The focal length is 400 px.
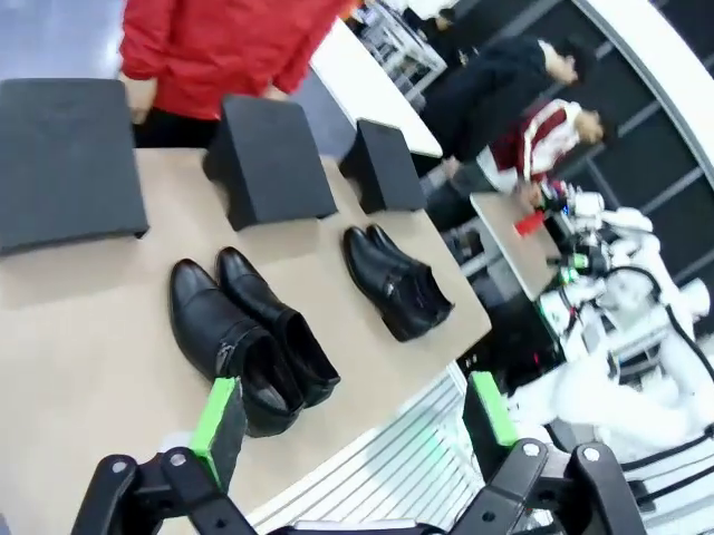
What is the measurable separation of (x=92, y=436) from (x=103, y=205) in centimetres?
28.5

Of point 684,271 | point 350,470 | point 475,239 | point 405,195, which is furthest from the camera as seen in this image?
point 684,271

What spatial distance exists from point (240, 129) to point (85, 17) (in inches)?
93.93

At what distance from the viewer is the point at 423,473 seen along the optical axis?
865 mm

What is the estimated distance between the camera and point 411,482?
0.826 meters

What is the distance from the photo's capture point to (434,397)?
1018mm

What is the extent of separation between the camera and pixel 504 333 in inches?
80.37

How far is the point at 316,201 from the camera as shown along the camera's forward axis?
755 millimetres

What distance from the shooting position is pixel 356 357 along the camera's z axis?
2.364 feet

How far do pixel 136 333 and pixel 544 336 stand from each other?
6.380 ft

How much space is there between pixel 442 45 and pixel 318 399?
16.499ft

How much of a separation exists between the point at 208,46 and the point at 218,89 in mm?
125

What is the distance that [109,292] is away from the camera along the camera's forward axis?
0.470 metres

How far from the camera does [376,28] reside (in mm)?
3479

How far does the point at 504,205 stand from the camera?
2.308m

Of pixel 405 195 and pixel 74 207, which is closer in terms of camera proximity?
pixel 74 207

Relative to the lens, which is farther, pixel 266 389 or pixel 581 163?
pixel 581 163

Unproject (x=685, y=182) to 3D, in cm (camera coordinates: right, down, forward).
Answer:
(328.1, -90.9, 299.5)

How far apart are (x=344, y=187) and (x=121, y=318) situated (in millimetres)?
644

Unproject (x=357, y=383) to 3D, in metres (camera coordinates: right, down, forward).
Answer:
(0.003, 0.193, 0.691)

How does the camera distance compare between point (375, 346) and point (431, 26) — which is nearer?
point (375, 346)

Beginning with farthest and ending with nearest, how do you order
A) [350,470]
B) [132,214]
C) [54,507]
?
[350,470] → [132,214] → [54,507]

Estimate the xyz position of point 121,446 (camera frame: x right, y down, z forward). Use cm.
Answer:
(-27.4, 20.2, 38.6)
